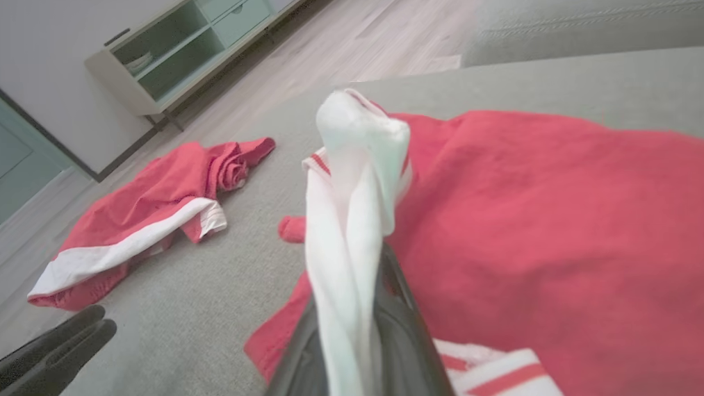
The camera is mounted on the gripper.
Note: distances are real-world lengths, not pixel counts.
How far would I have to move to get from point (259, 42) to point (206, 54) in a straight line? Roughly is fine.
0.6m.

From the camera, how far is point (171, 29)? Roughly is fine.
2.0m.

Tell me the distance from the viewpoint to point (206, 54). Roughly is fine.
2.1m.

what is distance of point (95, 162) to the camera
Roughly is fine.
1.9m.

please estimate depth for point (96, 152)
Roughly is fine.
1.9m.

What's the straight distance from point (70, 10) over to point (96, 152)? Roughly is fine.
0.7m.

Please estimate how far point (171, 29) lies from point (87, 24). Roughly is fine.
0.4m.

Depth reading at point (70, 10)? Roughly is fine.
1.8m.

